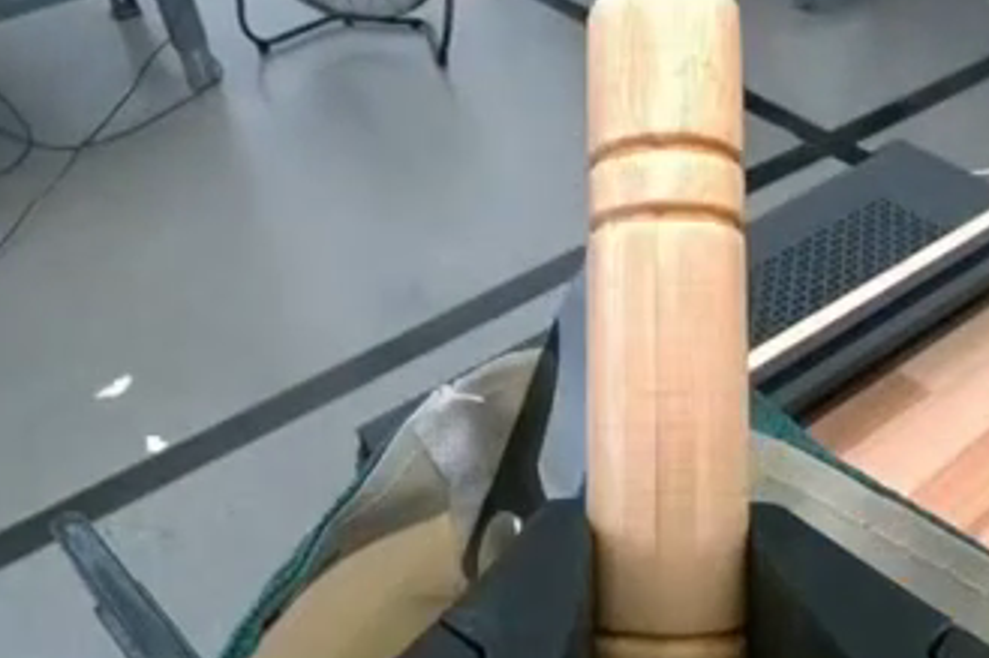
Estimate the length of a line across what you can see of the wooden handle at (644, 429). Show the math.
True size ≈ 1.5 cm
Endpoints: (590, 429), (747, 429)
Apparent size = 747 − 590 = 157 px
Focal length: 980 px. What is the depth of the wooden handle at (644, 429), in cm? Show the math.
Distance = focal length × true size ÷ apparent size = 980 × 1.5 ÷ 157 = 9.4 cm
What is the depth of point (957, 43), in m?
2.487
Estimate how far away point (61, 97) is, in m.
2.420
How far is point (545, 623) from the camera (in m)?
0.075
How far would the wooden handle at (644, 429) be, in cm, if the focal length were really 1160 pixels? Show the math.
Distance = focal length × true size ÷ apparent size = 1160 × 1.5 ÷ 157 = 11.1 cm
